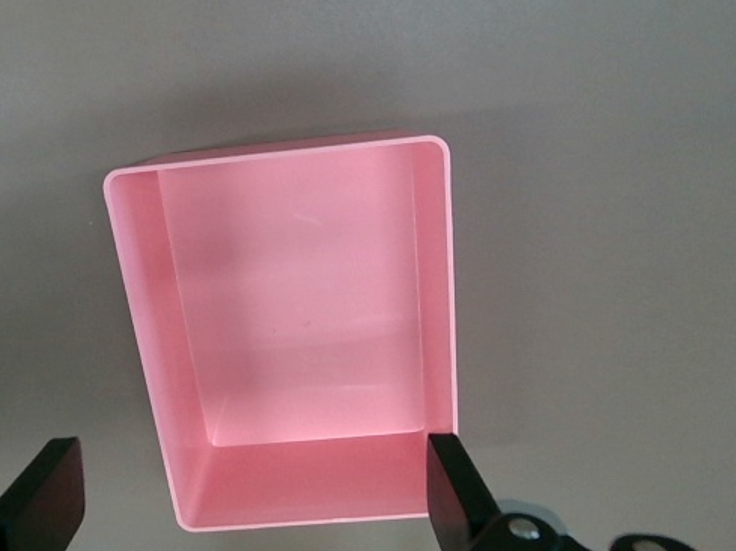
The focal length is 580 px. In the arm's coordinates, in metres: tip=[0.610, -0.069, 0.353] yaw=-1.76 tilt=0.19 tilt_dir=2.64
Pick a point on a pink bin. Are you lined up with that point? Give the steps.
Pink bin: at (441, 322)
Going straight down, the gripper lands at: (301, 180)
Offset right in the picture: about 0.113 m
Offset up in the picture: about -0.104 m
Picture right, in the arm's axes = (cos(yaw), sin(yaw)) = (cos(-1.76), sin(-1.76)) = (-0.188, -0.982)
Picture up, in the arm's axes = (-sin(yaw), cos(yaw)) = (0.982, -0.188)
Move = offset right * picture right + offset up * picture up = 0.113 * (-0.188, -0.982) + (-0.104) * (0.982, -0.188) = (-0.123, -0.091) m
Goal = tip + move = (0.610, -0.069) + (-0.123, -0.091) = (0.487, -0.160) m
Length of the move = sqrt((-0.123)^2 + (-0.091)^2) = 0.153 m
Lined up (within 0.02 m)? 0.153 >= 0.02, so no
